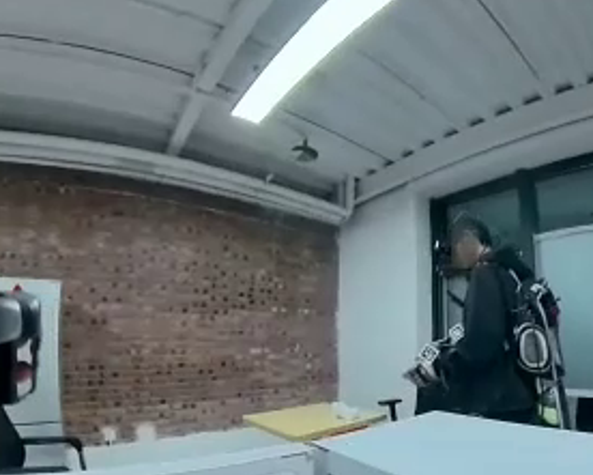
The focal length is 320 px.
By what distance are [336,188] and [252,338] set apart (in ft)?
6.033

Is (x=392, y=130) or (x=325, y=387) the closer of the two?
(x=392, y=130)

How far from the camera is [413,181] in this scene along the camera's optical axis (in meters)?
2.994

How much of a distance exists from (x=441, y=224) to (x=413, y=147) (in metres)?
0.788

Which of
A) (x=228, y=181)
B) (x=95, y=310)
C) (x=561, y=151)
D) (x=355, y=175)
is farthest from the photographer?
(x=355, y=175)

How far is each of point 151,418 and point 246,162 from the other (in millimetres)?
2444

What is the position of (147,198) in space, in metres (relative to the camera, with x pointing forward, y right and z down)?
(2.887, -1.271, -0.363)

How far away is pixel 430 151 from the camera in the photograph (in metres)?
2.783

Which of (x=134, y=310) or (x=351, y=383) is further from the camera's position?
(x=351, y=383)

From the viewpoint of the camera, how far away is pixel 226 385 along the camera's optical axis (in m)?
2.746

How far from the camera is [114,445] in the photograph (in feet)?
7.004

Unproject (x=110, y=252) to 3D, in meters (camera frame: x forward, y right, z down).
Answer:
(2.622, -1.494, 0.058)

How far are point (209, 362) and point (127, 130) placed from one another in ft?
6.860

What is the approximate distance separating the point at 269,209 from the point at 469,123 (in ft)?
6.602

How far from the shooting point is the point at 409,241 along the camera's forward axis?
115.96 inches

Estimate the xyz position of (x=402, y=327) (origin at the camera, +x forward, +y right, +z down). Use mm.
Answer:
(2772, 954, 798)

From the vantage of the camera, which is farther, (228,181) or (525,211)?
(228,181)

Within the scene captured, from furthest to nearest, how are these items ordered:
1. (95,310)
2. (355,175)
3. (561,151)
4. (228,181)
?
(355,175) → (228,181) → (95,310) → (561,151)

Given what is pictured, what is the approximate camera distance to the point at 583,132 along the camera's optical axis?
176.9cm

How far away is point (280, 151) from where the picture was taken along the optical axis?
3.168m

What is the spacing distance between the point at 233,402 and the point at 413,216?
7.844 feet

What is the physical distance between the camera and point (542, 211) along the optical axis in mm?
2237

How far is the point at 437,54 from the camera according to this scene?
6.246ft
